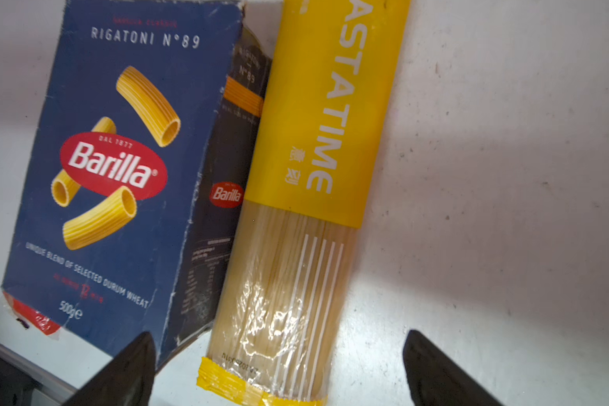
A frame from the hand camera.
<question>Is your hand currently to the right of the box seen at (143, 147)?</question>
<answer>yep</answer>
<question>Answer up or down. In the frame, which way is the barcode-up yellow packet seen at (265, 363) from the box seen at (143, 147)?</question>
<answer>down</answer>
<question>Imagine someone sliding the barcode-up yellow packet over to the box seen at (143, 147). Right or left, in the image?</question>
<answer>left</answer>
